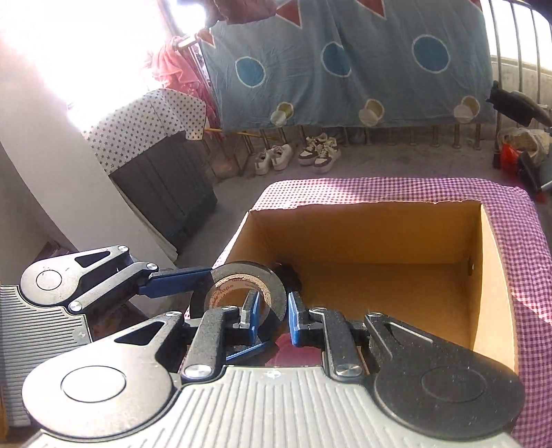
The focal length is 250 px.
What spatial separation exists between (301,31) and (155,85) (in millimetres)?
1056

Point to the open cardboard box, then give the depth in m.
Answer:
[379, 241], 0.304 m

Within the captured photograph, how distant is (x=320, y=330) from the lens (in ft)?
0.29

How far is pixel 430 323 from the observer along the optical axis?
0.827ft

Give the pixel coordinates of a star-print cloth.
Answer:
(137, 124)

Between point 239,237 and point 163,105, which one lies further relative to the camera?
point 163,105

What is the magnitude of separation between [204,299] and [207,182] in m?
1.30

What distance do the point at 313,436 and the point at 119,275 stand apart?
14.6 centimetres

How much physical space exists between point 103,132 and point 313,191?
2.810ft

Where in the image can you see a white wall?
(45,192)

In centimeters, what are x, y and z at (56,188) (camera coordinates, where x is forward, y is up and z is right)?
(60.8, 15.1, -70.8)

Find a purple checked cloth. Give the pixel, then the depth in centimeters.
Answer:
(396, 190), 43.7 centimeters

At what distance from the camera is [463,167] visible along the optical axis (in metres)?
1.04

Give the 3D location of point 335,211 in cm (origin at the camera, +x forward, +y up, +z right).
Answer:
(29.6, 2.8, 7.2)

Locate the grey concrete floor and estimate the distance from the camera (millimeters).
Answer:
[396,165], 1221 millimeters

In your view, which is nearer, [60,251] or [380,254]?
[380,254]

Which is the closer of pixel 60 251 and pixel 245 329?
pixel 245 329

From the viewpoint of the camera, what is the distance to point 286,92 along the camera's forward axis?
1346 millimetres

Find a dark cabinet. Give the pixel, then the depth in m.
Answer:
[165,186], 1.111 m

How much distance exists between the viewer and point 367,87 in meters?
1.15

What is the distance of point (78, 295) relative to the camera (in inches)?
4.55

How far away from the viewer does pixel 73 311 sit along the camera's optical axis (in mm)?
103

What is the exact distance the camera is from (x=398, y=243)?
295 mm
